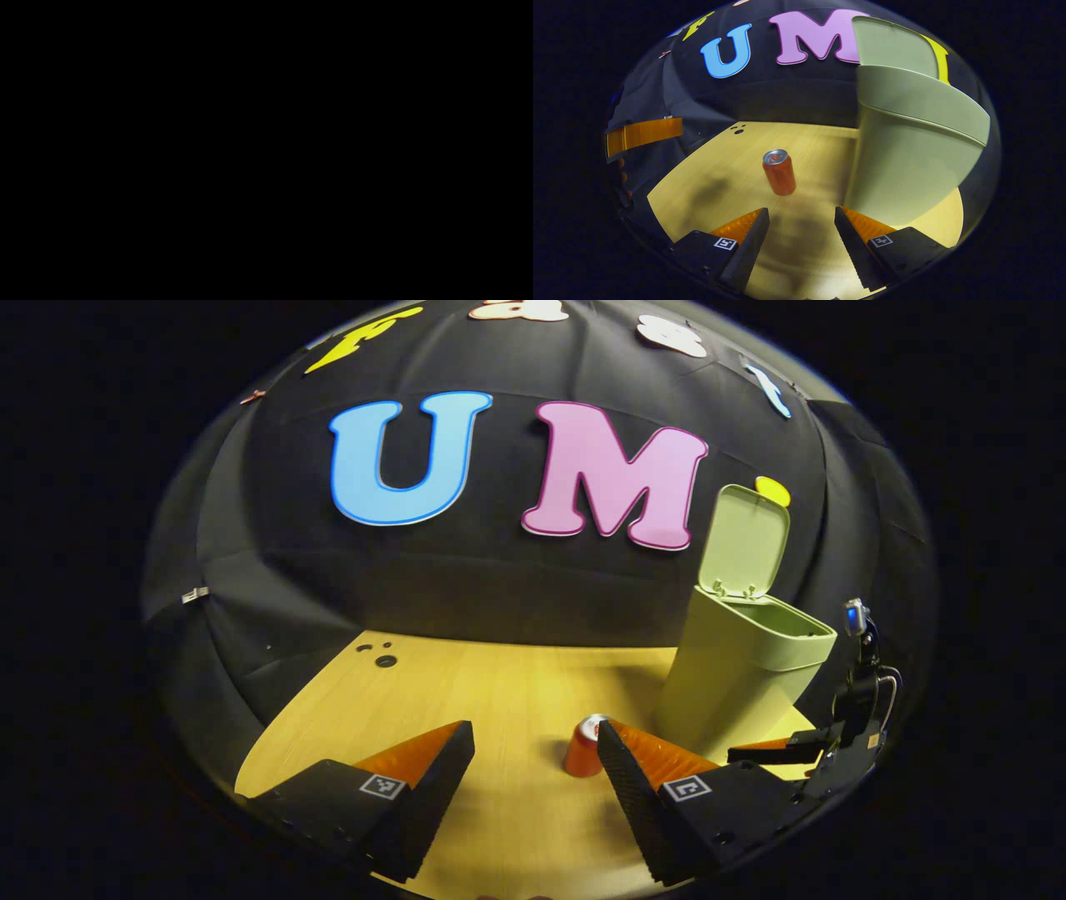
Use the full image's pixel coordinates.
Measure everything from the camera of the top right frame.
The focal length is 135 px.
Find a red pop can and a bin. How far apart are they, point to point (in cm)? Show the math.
Red pop can: at (779, 172), depth ≈ 26.3 cm
Bin: at (907, 158), depth ≈ 9.5 cm
Gap in the image plane ≈ 14.5 cm
Depth gap = 26.3 - 9.5 = 16.8 cm
Total distance = sqrt(gap in the image plane^2 + depth gap^2) = sqrt(14.5^2 + 16.8^2) = 22.2 cm
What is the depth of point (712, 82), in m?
0.478
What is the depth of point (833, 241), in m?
0.197
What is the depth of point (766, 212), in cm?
14.0
